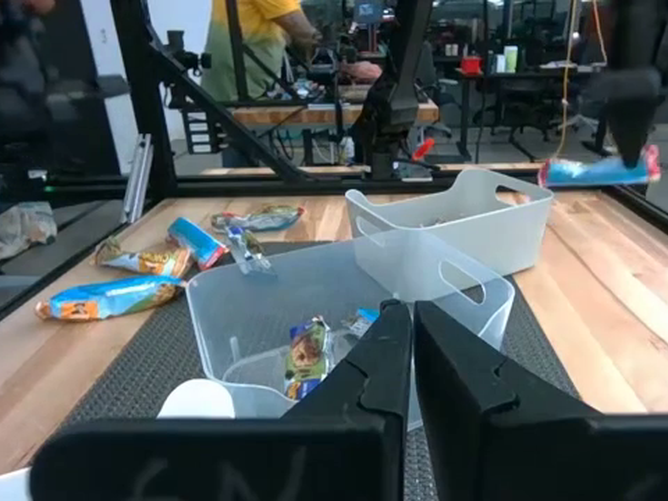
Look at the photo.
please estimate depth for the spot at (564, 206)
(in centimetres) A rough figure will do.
66cm
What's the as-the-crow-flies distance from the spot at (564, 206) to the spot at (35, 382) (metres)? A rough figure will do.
0.66m
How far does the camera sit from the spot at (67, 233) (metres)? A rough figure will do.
2.67m
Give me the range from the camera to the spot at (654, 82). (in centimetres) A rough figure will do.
36cm
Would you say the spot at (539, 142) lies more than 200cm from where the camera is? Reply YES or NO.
YES
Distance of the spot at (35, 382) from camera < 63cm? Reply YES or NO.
YES
